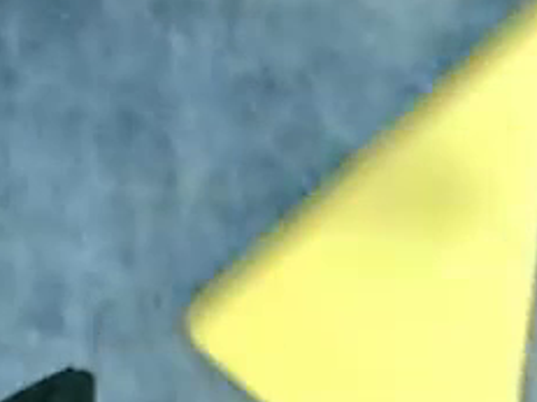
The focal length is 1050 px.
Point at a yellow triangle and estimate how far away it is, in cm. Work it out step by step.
Pixel: (414, 275)
Edge pixels: (244, 256), (534, 297)
Size in pixels = √((534 − 244)² + (297 − 256)²) = 293 px
True size ≈ 4.1 cm
Depth = focal length × true size ÷ size in pixels = 1050 × 4.1 ÷ 293 = 14.7 cm
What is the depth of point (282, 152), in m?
0.150
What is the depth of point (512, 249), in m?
0.146
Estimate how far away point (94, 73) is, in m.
0.147
